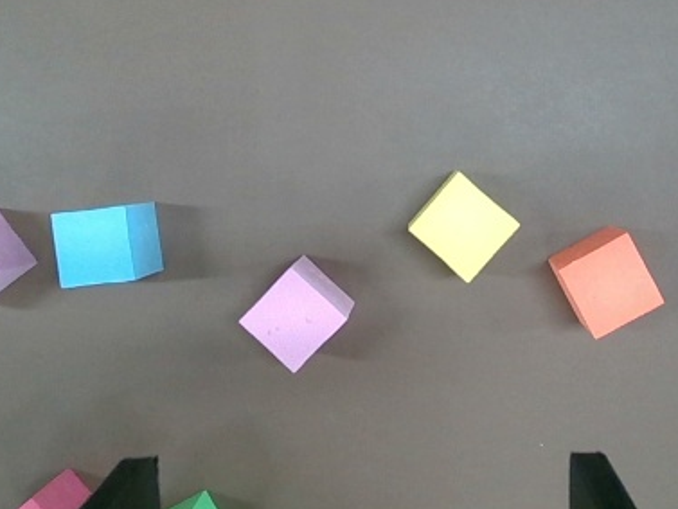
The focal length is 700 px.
left/right shift for the small red matte foam cube near <605, 277>: 0.16 meters to the right
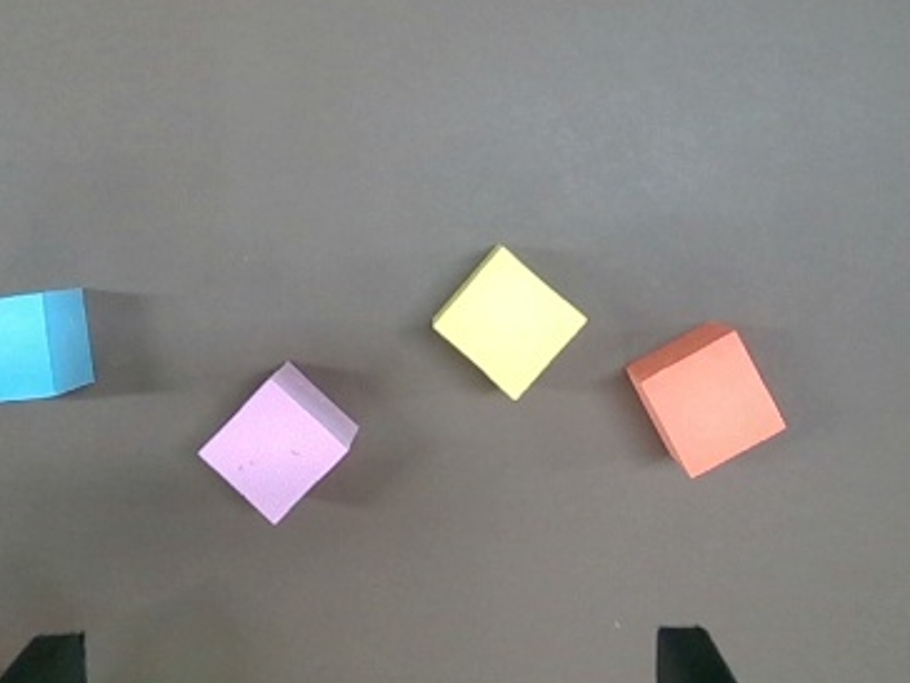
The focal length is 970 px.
left/right shift for the matte blue cube near <21, 346>: 0.22 meters to the left
